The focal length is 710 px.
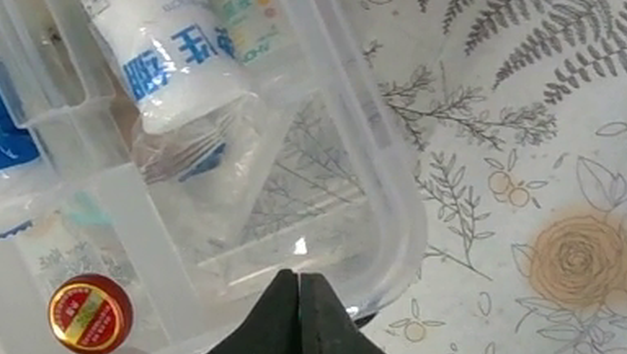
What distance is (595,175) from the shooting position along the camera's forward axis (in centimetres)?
29.5

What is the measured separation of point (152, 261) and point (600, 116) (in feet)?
0.625

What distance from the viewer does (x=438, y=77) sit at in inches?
11.70

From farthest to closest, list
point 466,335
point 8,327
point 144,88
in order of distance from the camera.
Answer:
point 466,335
point 8,327
point 144,88

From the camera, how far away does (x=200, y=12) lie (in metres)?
0.174

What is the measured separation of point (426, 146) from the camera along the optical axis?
11.94 inches

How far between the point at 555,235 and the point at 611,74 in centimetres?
7.0

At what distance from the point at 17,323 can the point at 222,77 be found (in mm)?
101

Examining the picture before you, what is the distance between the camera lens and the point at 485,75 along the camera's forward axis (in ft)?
0.965

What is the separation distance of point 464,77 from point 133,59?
0.540ft

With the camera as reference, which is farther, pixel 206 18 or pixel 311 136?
pixel 311 136

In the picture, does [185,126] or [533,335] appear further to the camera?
[533,335]

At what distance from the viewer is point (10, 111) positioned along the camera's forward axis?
0.190m

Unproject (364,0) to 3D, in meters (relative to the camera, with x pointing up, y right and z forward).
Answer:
(0.073, 0.021, 0.295)

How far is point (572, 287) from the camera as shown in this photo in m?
0.305

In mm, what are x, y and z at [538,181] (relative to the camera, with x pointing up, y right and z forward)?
(-2, 94, 299)

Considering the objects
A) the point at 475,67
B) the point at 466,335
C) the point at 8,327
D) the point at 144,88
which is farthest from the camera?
the point at 466,335

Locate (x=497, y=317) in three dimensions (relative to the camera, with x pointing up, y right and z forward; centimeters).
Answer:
(-6.2, 8.1, 31.2)

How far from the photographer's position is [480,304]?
31.2cm

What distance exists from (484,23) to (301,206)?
4.31 inches

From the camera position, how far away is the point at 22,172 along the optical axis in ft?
0.622
